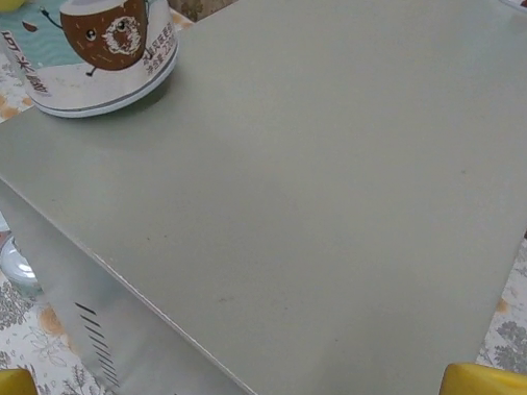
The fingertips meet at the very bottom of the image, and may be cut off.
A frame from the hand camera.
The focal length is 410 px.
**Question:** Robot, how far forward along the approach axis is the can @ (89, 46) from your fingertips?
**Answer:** 9.6 centimetres

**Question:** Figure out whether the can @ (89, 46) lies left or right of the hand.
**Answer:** Left

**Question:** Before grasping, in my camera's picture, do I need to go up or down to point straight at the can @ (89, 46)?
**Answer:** Up

